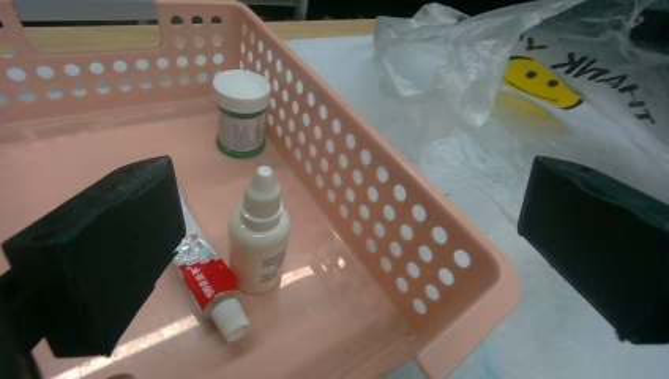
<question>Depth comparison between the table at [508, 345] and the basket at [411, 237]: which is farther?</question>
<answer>It's the table.</answer>
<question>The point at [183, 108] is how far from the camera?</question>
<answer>11.6 in.</answer>
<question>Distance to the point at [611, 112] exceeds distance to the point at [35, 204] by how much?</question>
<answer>Roughly 7.1 in farther from the camera.</answer>
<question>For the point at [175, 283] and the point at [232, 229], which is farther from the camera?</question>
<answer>It's the point at [175, 283].</answer>
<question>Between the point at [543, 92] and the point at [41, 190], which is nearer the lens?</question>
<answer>The point at [41, 190] is nearer.</answer>
